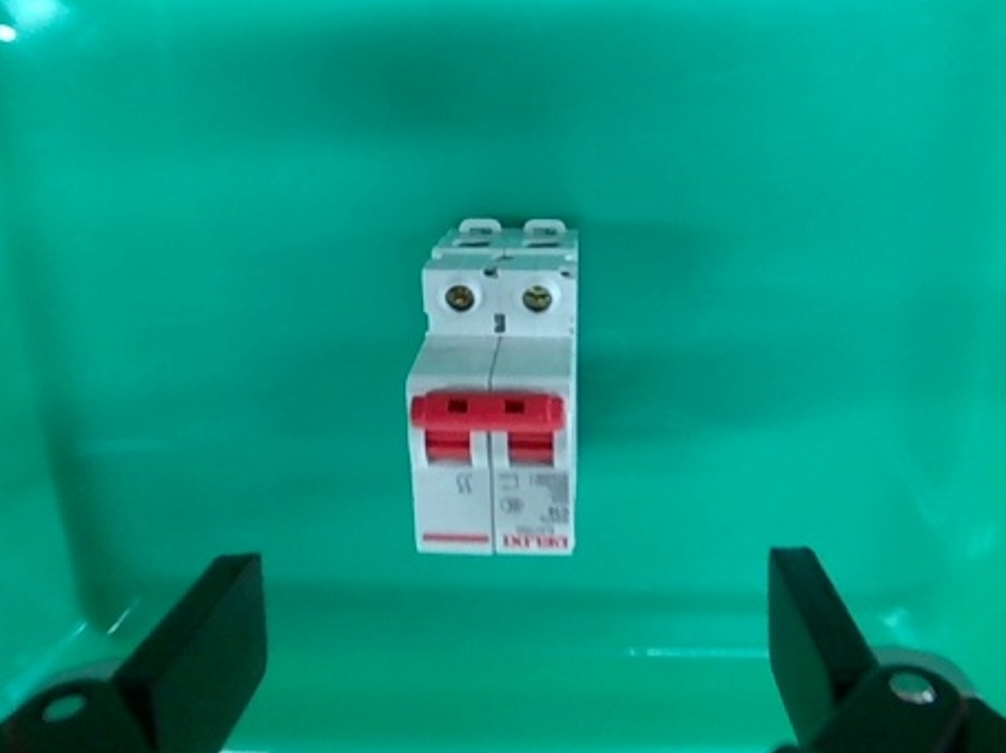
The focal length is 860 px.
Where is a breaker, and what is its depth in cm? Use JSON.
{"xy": [490, 393], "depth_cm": 18.2}
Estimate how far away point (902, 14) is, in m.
0.214
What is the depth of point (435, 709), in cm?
26.9
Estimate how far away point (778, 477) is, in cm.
25.8
